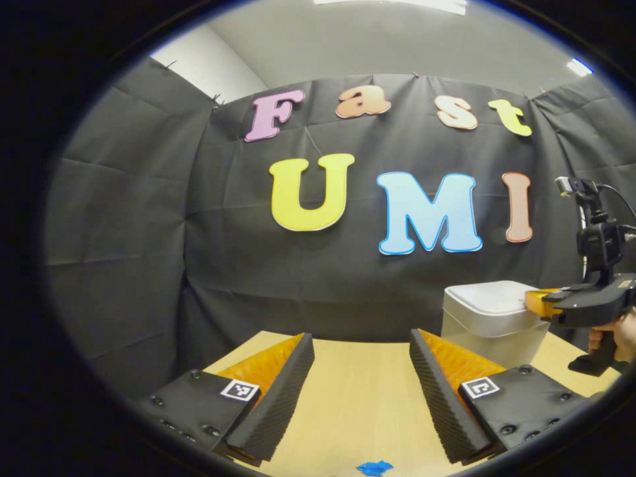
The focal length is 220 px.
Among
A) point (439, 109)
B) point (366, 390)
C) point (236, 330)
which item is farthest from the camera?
point (236, 330)

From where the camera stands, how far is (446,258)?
66.7 centimetres

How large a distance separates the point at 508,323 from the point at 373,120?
0.940 metres

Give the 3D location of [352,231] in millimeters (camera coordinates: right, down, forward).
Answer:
(124, -29, 770)

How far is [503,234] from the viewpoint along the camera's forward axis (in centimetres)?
58.1

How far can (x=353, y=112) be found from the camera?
2.624 ft

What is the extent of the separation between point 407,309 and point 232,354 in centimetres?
68.6

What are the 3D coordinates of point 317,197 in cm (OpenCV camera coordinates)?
(-0.7, -18.4, 81.8)

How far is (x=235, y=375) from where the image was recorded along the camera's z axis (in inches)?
3.28

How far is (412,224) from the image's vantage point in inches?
27.81

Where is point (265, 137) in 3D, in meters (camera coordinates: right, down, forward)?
(-0.275, -0.550, 0.904)

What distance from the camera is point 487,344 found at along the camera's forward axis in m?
0.228

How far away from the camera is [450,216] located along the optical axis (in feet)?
2.163

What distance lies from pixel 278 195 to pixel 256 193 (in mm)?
112

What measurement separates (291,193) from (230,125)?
677 mm

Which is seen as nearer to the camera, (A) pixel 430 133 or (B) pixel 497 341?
(B) pixel 497 341

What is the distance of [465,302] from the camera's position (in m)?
0.324

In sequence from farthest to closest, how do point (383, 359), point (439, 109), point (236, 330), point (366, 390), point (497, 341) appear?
point (236, 330) > point (439, 109) > point (383, 359) > point (366, 390) > point (497, 341)

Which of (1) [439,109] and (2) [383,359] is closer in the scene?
(2) [383,359]

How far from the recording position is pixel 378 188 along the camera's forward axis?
0.752 meters

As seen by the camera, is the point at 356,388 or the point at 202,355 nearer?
the point at 356,388

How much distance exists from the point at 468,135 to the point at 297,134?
766 millimetres

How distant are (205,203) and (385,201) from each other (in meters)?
0.863
